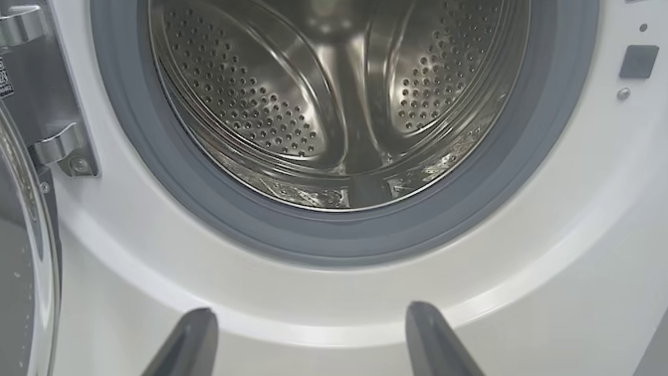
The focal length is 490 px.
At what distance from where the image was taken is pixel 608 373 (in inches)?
18.52

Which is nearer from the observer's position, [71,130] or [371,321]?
[71,130]

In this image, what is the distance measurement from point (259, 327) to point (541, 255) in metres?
0.250

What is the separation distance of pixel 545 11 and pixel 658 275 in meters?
0.245

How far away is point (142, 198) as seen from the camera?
14.80 inches

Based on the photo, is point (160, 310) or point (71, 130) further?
point (160, 310)

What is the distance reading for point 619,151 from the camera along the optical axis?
0.379m

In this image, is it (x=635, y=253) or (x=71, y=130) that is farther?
(x=635, y=253)

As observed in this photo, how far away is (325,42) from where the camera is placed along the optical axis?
59.0 centimetres

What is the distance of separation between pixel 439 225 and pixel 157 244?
0.753ft

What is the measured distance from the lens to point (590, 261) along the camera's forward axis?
40.8 cm

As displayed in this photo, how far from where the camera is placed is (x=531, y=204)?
40.2 cm

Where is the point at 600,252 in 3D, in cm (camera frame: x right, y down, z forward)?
(21.5, 5.3, 40.4)

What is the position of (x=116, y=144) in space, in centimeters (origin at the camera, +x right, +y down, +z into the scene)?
(-15.5, -3.0, 35.2)

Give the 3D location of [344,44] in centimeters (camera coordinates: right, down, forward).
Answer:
(1.1, -16.4, 58.9)

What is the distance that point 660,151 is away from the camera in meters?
0.367

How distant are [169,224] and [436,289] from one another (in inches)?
9.20

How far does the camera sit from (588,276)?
41.5cm

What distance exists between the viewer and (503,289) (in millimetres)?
429

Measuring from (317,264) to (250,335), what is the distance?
0.089 meters

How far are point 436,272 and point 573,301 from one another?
0.399 feet
